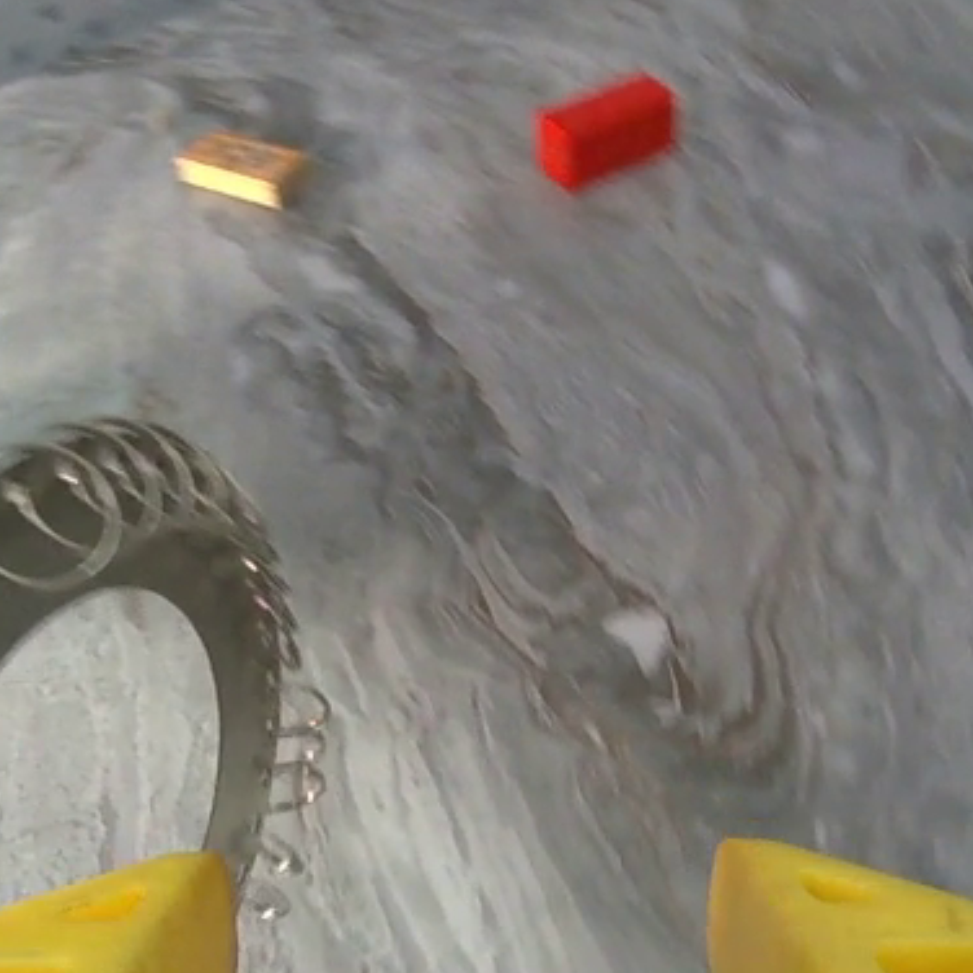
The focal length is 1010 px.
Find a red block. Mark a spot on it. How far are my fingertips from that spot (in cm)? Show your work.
Where the fingertips would meet: pixel (473, 896), depth ≈ 9.3 cm
Red block: pixel (599, 135), depth ≈ 45.3 cm
Forward = object depth − fingertip depth = 45.3 − 9.3 = 36.0 cm
Right of the fingertips ≈ 6.1 cm
Down from the fingertips ≈ -20.5 cm
Straight-line distance = √(forward² + right² + down²) = √(36.0² + 6.1² + (-20.5)²) = 41.9 cm
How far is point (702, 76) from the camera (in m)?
0.526
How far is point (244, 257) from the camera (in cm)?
46.3
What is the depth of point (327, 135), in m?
0.524
